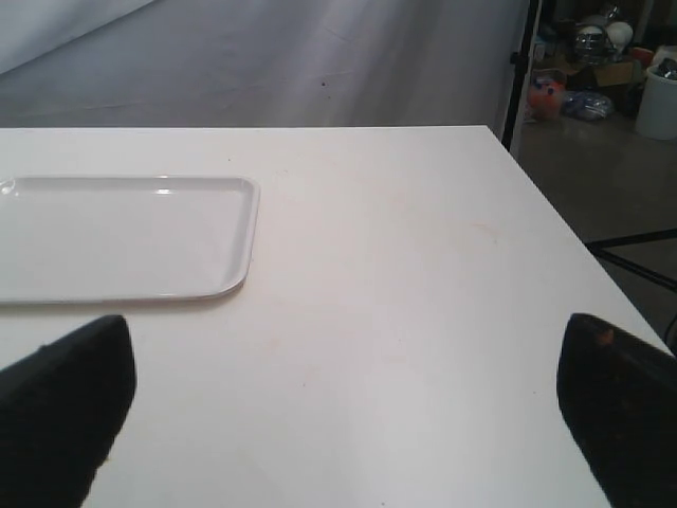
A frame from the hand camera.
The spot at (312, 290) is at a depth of 17 in.
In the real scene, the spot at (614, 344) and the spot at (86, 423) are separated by 4 in, point to point.
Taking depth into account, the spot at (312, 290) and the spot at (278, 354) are 3 in apart.
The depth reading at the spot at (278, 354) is 15 in.
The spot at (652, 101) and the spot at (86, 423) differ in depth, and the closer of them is the spot at (86, 423).
